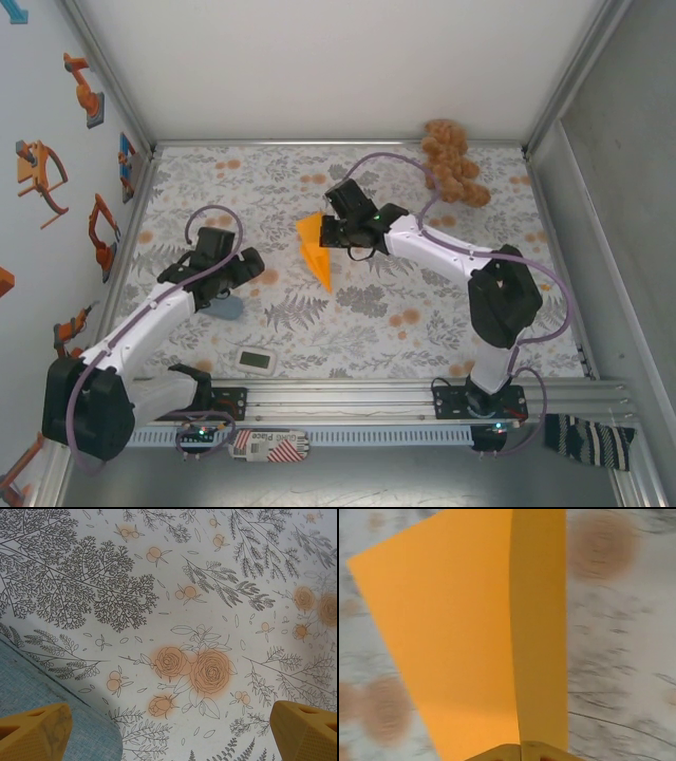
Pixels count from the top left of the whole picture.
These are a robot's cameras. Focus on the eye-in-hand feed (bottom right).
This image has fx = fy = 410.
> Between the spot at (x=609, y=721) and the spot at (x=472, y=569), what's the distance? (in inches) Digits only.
5
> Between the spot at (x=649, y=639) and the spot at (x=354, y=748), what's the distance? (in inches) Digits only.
8
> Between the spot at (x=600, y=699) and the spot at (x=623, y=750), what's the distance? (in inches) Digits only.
1
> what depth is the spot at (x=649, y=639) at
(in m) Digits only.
0.20
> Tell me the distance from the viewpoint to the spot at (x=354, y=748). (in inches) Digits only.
11
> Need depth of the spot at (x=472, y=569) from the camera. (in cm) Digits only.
12
